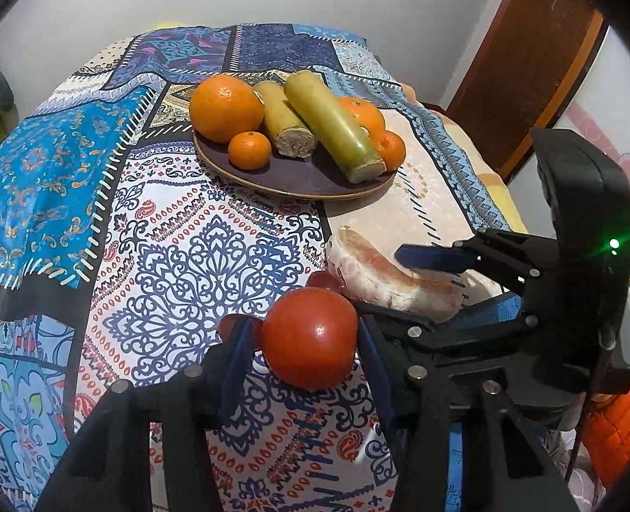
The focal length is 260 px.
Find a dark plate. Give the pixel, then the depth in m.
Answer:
[306,181], 0.204 m

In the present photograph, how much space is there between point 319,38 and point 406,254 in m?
0.531

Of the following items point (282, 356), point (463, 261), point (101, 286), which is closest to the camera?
point (282, 356)

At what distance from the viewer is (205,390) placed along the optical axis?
67mm

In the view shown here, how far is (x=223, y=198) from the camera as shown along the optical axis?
182 millimetres

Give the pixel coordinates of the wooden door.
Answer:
(530,67)

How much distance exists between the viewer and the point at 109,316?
116mm

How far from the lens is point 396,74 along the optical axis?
145.4 cm

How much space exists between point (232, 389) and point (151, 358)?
0.072m

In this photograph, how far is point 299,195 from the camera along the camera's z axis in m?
0.172

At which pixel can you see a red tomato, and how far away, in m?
(310,337), 0.103 m

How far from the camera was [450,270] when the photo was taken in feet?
0.557

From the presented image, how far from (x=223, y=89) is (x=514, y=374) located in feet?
0.830

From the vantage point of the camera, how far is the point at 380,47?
1206 mm

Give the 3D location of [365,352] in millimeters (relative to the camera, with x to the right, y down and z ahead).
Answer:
(20, 39, 98)

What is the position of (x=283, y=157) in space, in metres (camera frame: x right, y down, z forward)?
(-0.027, -0.087, 0.218)

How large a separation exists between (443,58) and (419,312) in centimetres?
217.8

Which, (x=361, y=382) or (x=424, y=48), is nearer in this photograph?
(x=361, y=382)

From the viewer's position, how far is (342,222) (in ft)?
0.639
